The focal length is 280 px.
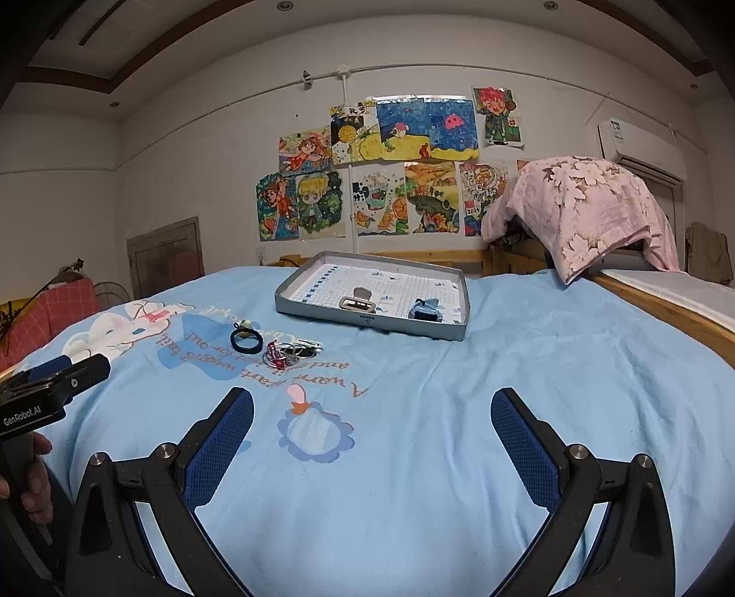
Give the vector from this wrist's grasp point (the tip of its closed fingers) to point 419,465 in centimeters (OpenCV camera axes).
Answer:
(3.5, 7.7, 5.4)

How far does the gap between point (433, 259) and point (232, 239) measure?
3.804ft

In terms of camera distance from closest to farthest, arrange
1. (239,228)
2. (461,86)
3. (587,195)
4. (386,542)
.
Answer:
(386,542), (587,195), (461,86), (239,228)

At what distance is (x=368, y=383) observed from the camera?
31.2 cm

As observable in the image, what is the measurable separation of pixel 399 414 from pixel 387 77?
5.250ft

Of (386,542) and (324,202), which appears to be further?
(324,202)

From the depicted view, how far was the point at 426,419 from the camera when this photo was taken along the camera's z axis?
24.2 centimetres

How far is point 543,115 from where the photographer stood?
1.042 m

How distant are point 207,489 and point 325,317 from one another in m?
0.428

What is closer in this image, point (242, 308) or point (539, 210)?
point (242, 308)

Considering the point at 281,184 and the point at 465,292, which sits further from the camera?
the point at 281,184

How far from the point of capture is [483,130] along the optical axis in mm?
1144

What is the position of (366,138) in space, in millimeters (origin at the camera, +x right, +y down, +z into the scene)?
(-19, -871, 1250)

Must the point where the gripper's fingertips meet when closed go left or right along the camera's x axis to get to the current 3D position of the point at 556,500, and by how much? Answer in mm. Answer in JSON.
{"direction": "right", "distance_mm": 49}

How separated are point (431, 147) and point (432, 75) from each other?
0.458 meters

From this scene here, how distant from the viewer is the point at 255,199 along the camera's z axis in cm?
142.3

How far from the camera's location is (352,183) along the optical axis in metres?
1.330

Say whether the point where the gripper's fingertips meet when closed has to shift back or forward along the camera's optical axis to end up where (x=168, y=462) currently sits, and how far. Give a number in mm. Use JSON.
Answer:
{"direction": "back", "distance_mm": 74}

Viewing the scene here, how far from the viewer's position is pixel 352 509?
145 millimetres

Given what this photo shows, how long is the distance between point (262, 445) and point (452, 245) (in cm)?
132.0

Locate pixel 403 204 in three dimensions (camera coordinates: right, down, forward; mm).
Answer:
(165, -524, 1322)

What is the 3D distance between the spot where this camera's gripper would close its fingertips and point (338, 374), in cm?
20.6

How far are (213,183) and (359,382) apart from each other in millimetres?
1709

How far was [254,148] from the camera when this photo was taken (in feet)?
4.391

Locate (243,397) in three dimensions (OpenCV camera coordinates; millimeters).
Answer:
(-48, 33, 96)

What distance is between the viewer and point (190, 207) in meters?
1.499

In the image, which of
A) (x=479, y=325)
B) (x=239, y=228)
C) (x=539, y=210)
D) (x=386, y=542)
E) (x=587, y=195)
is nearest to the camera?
(x=386, y=542)
